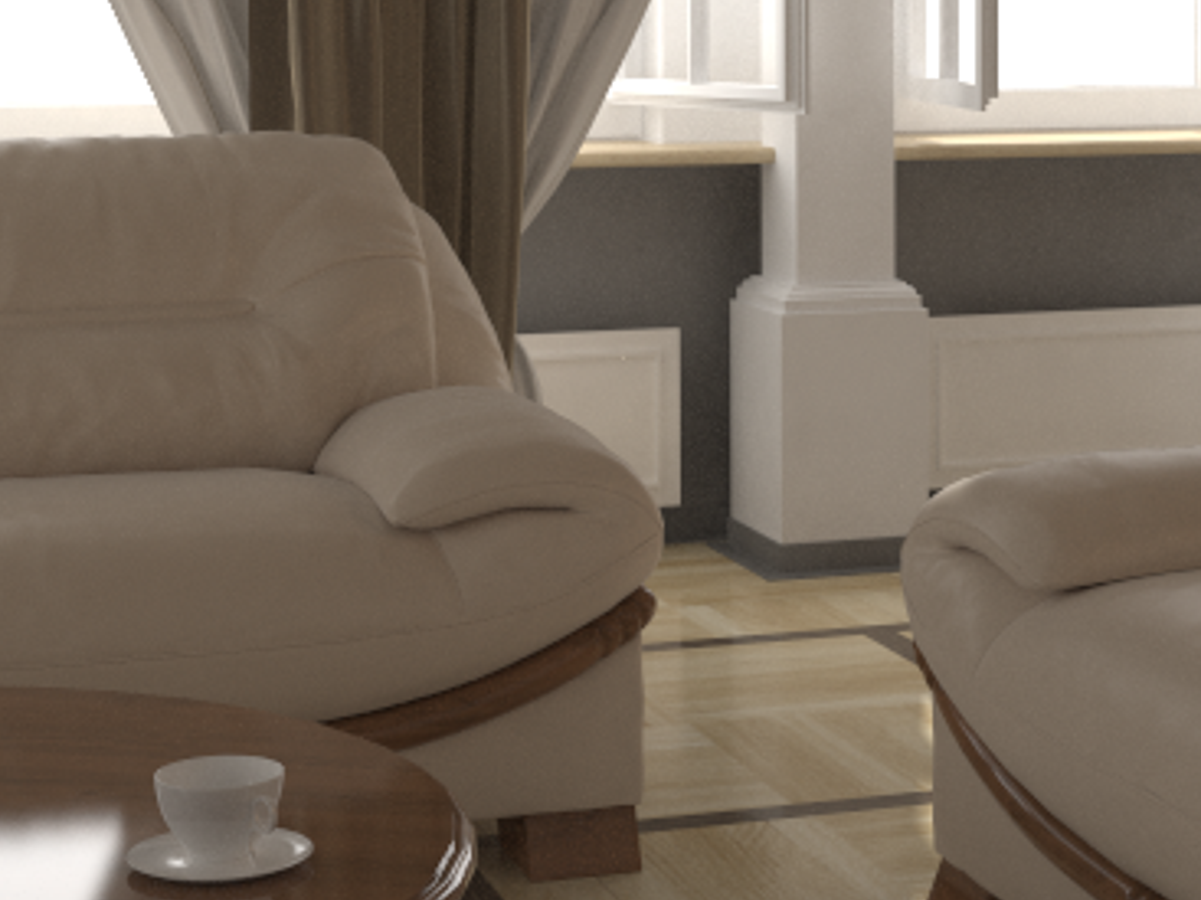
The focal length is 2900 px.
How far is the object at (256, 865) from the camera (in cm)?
237.1
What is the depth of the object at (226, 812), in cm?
236.5
